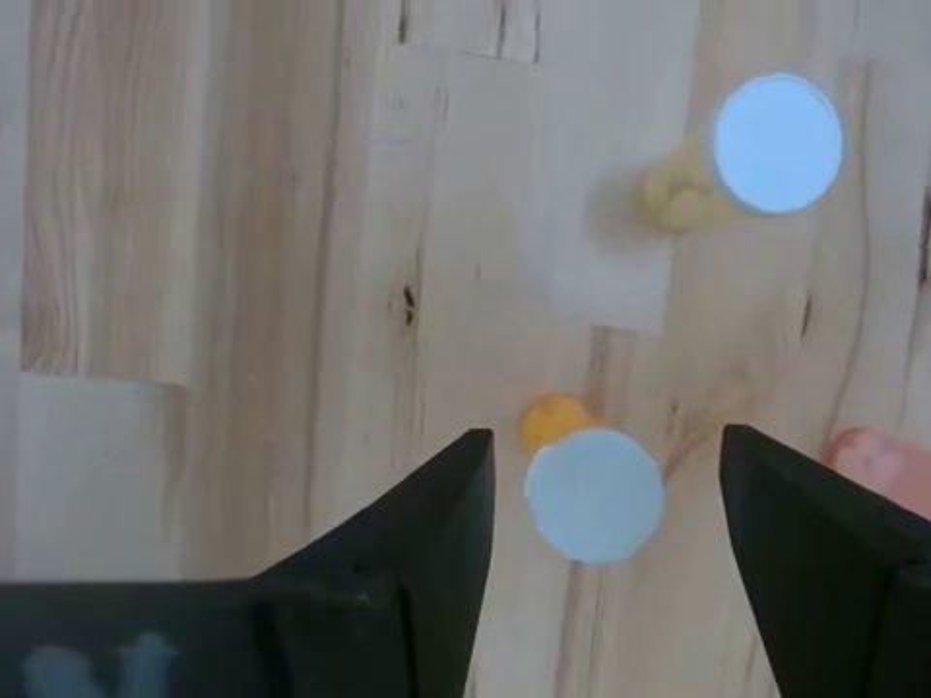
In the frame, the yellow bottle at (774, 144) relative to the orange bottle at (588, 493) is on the right.
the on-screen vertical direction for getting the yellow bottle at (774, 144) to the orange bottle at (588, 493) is down
